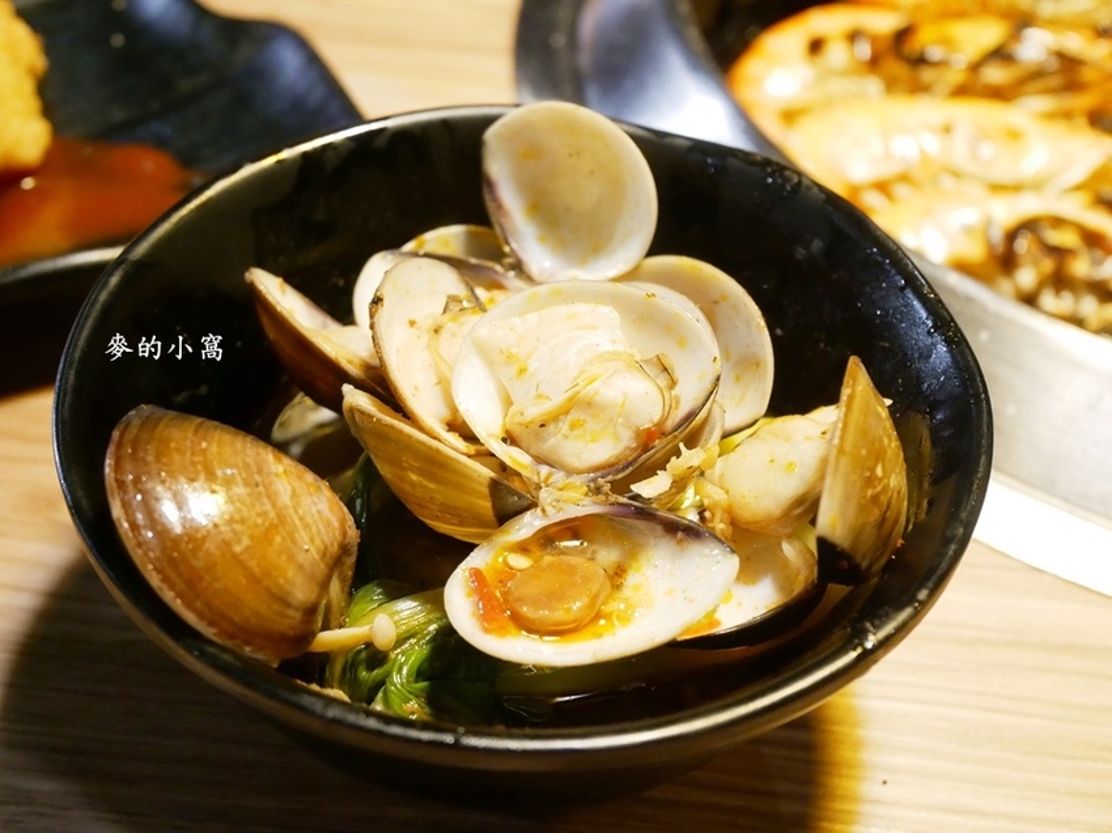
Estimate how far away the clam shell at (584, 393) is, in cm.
25.2
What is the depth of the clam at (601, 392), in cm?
25.2
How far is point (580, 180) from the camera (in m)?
0.275
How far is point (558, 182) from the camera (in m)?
0.275
